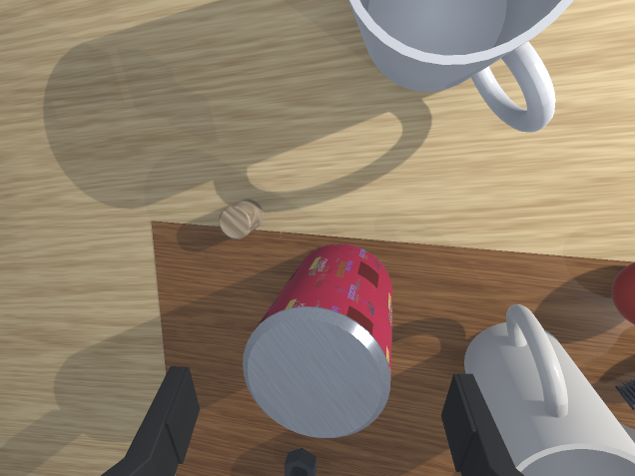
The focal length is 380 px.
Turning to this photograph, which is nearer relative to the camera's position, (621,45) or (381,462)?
(621,45)

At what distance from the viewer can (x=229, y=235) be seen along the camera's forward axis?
0.865 ft

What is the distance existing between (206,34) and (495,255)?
0.245 metres

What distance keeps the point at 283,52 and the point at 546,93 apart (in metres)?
0.166

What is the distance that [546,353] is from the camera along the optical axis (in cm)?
18.4

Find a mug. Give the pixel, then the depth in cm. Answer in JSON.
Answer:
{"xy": [552, 418], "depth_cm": 18.3}

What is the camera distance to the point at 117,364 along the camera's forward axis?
35.4 cm

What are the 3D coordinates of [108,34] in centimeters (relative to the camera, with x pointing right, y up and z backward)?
(-14.7, 14.3, -27.0)

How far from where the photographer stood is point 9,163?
315 millimetres

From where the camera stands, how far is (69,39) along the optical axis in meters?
0.276

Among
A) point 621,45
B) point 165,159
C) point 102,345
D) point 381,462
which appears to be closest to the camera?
point 621,45

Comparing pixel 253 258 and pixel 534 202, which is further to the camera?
pixel 253 258

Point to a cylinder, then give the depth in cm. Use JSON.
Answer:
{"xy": [241, 219], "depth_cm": 25.9}

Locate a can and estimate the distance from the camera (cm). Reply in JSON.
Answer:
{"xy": [325, 345], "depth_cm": 17.8}

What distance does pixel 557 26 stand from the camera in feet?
0.716

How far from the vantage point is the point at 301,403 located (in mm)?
190

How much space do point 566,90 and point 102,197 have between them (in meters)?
0.333

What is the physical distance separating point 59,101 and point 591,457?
0.426m

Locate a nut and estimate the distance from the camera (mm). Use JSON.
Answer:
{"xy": [301, 460], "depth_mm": 326}

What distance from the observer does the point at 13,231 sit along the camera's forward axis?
334mm

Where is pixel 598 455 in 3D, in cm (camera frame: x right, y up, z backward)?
(15.8, -12.2, -21.5)
